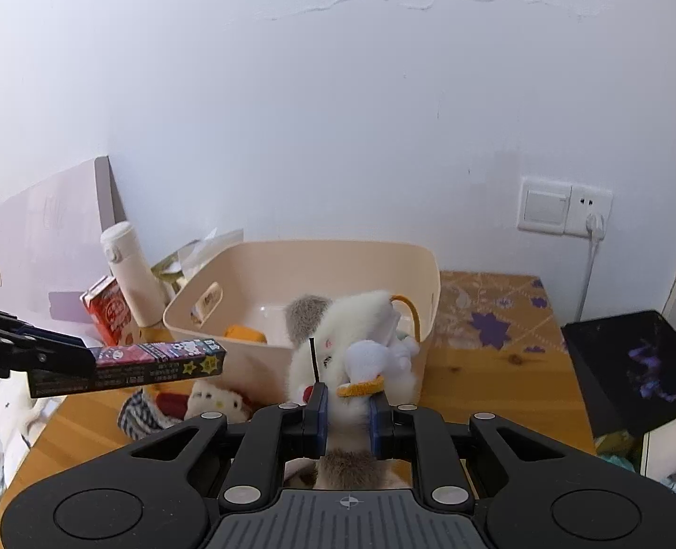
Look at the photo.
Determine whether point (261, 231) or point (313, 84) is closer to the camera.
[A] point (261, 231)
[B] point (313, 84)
[B] point (313, 84)

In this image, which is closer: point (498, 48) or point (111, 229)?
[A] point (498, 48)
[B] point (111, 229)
[A] point (498, 48)

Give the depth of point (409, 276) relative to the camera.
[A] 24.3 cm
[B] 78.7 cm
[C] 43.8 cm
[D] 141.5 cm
[C] 43.8 cm

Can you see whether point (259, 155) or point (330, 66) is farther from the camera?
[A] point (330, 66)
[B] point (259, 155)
[B] point (259, 155)

